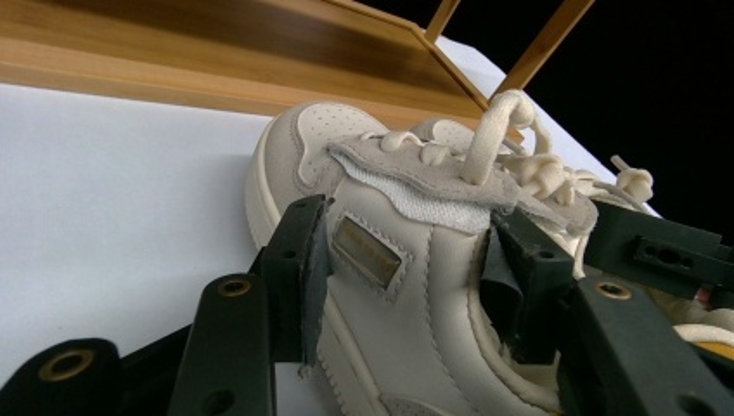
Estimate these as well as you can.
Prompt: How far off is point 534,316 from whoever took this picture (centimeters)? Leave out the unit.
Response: 7.2

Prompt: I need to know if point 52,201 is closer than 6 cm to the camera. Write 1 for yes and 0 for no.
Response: 0

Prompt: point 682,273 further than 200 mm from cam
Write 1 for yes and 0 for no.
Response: 0

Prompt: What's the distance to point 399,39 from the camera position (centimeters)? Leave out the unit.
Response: 42.0

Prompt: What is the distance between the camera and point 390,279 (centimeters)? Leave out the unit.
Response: 8.9

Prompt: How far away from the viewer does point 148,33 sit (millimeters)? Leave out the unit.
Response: 217

